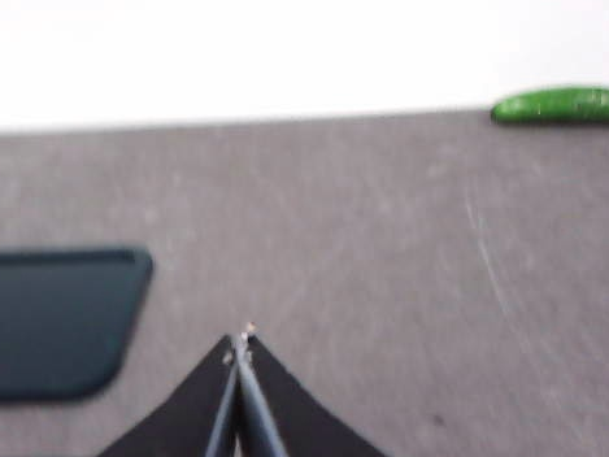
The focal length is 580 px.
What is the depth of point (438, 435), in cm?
29.2
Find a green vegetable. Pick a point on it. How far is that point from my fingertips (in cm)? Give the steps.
Where the fingertips would meet: at (243, 377), depth ≈ 12.3 cm
Green vegetable: at (566, 104), depth ≈ 67.6 cm
Ahead = object depth - fingertip depth = 67.6 - 12.3 = 55.3 cm
Right of the fingertips ≈ 37.5 cm
Down from the fingertips ≈ -18.2 cm
Distance = sqrt(ahead^2 + right^2 + down^2) = sqrt(55.3^2 + 37.5^2 + (-18.2)^2) = 69.3 cm
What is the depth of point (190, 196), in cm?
57.2
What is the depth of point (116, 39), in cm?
73.0
